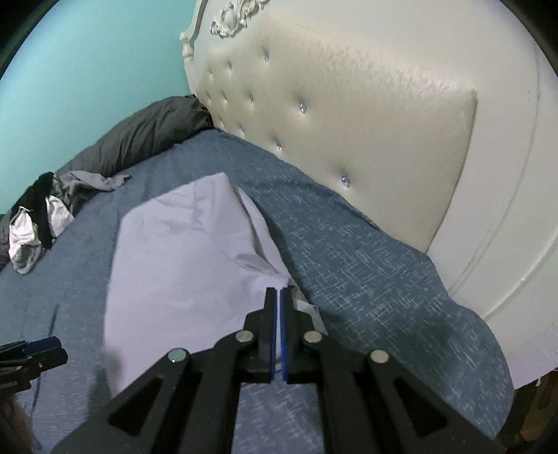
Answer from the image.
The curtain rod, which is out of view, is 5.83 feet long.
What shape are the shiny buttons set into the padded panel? Round
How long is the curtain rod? 5.83 feet
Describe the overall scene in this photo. A robot or hand-held gripper is pointed at a bed with a dark grey-blue sheet, seen at a tilt. A pale, loosely folded cloth lies on the bed, with a dark pillow and some rumpled fabrics farther back. A padded cream headboard with a pale frame rises along the right side.
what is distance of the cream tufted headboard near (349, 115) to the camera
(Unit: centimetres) 23
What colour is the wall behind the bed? Teal green
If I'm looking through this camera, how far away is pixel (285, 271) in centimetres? 20
